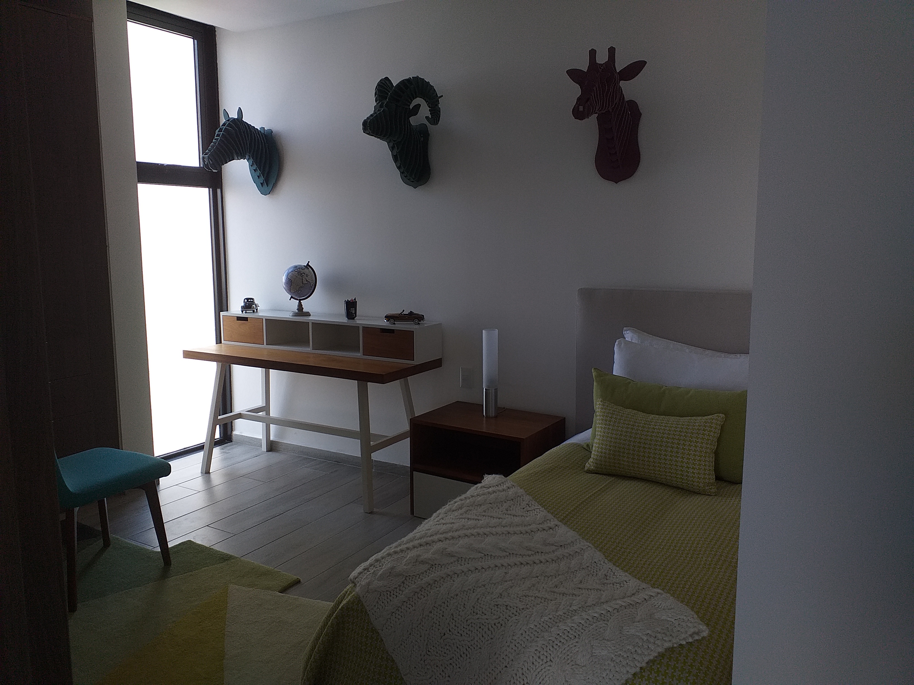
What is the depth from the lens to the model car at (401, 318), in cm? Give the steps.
Opposite edges: (384, 317), (424, 317)
True span across the line of sight ≈ 22.4 cm
Apparent span = 424 − 384 = 40 px
Focal length ≈ 690 px
Distance = focal length × true span ÷ apparent span = 690 × 22.4 ÷ 40 = 386.4 cm
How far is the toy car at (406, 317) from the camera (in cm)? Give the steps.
Opposite edges: (384, 317), (424, 317)
True span across the line of sight ≈ 22.4 cm
Apparent span = 424 − 384 = 40 px
Distance = focal length × true span ÷ apparent span = 690 × 22.4 ÷ 40 = 386.4 cm
